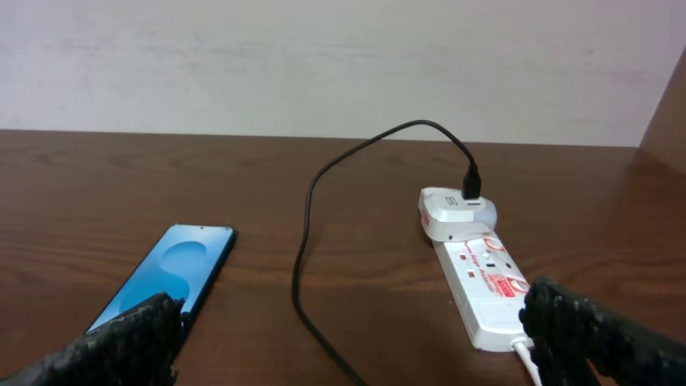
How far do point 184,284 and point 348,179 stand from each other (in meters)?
0.259

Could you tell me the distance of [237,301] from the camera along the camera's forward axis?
300 mm

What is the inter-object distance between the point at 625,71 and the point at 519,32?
19.7 centimetres

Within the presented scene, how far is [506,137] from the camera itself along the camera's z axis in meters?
0.615

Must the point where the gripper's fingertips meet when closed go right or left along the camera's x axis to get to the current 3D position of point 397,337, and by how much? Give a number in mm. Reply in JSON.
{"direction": "right", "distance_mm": 46}

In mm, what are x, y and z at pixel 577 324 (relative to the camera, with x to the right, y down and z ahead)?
(50, 28, 73)

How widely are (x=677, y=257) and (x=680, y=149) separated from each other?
0.289 m

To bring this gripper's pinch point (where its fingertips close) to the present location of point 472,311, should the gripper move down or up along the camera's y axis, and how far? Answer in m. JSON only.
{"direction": "down", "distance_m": 0.061}

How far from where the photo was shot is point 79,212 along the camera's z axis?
1.308 ft

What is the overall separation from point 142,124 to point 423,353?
58.0cm

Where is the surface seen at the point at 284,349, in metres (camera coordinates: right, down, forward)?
(-0.042, 0.119, 0.262)

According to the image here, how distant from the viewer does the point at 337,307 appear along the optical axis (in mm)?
299

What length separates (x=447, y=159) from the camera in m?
0.558

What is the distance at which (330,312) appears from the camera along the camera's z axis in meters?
0.293

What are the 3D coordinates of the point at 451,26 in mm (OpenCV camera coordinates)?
(171, -251, 526)

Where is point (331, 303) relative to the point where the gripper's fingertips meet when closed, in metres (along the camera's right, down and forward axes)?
(-0.007, 0.062, 0.206)

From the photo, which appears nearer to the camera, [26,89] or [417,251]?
[417,251]

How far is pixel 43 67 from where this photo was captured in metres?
0.551

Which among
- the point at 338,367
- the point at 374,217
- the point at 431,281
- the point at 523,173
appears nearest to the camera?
the point at 338,367

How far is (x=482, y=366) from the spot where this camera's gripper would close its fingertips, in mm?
215

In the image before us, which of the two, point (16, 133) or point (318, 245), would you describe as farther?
point (16, 133)

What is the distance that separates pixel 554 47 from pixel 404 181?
13.01 inches

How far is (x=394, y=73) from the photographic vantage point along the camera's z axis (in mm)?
559

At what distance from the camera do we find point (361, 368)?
0.252m

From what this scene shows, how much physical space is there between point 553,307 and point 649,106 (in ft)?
2.366

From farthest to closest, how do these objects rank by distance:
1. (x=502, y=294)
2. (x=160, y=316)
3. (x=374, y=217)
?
(x=374, y=217) → (x=502, y=294) → (x=160, y=316)

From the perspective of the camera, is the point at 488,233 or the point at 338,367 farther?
the point at 488,233
